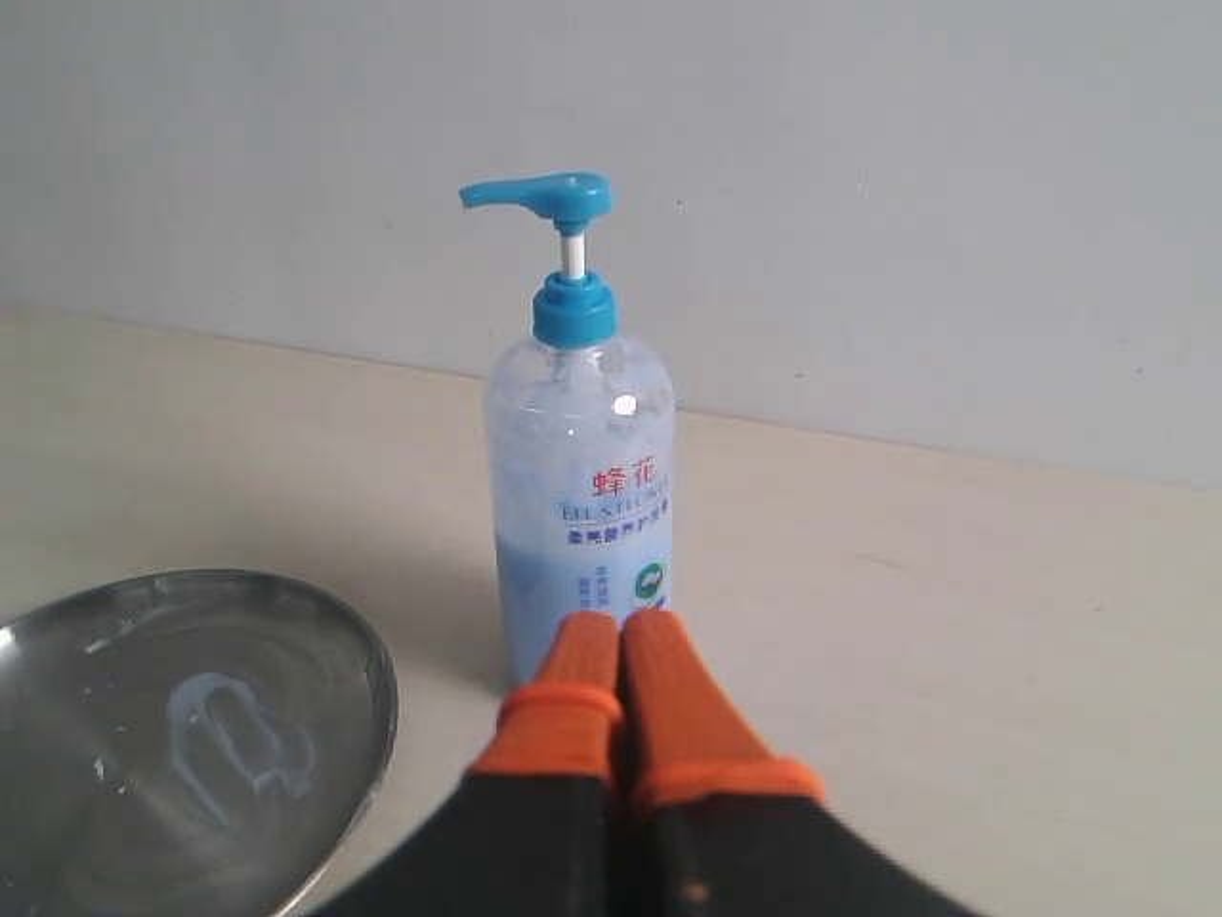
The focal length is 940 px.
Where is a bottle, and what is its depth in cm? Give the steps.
Position in the image: (579, 400)
Edge pixels: (488, 433), (674, 415)
Size in pixels = sqrt((674 - 488)^2 + (433 - 415)^2) = 187 px
Real size: about 8.3 cm
Depth = focal length * real size / size in pixels = 940 * 8.3 / 187 = 41.7 cm
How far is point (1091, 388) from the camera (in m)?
0.612
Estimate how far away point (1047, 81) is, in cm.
52.5
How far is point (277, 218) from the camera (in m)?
0.772
